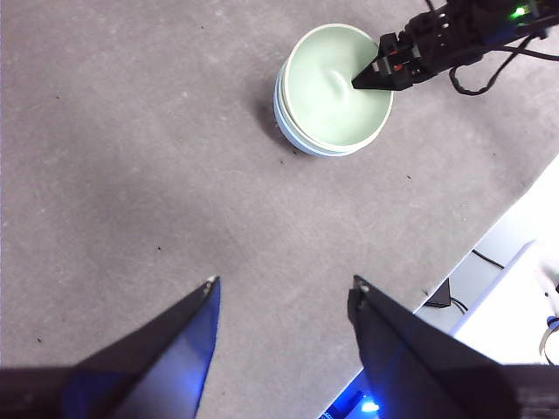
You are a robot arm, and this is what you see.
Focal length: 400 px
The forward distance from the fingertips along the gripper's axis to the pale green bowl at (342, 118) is 42.0 cm.
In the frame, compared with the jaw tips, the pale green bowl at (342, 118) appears higher.
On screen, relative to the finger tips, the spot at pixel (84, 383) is lower.
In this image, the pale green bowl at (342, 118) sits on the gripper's right.
